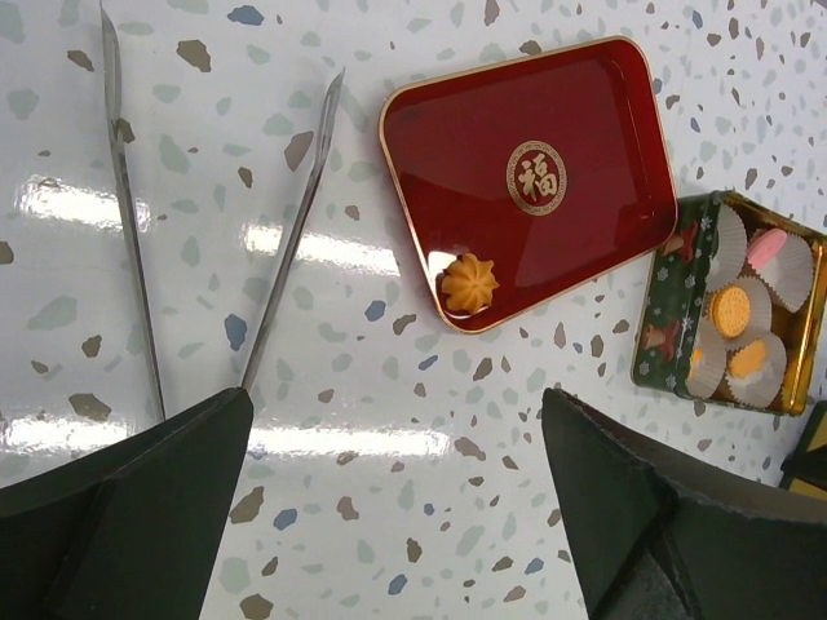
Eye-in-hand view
the glossy red gold-rimmed tray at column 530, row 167 offset from gripper (L/R) ... right by 9.1 centimetres
the round orange biscuit at column 730, row 302 fingertip range ... 42.7 centimetres
approach-axis distance from fingertips to the glossy red gold-rimmed tray ... 25.1 centimetres
